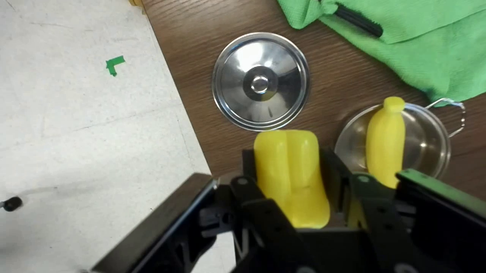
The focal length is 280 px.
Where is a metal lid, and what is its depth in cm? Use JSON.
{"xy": [261, 109], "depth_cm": 28.0}
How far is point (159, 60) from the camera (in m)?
0.905
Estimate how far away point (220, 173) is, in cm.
31.0
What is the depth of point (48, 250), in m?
1.178
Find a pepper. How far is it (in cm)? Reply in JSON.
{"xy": [287, 170], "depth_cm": 15.8}
